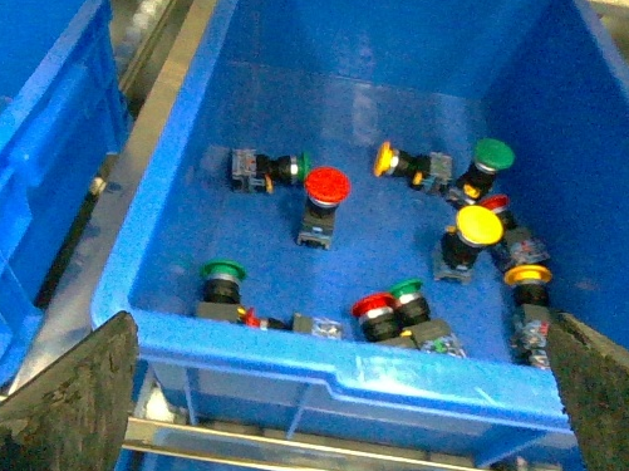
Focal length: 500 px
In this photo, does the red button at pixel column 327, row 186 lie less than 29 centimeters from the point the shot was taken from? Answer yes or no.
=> no
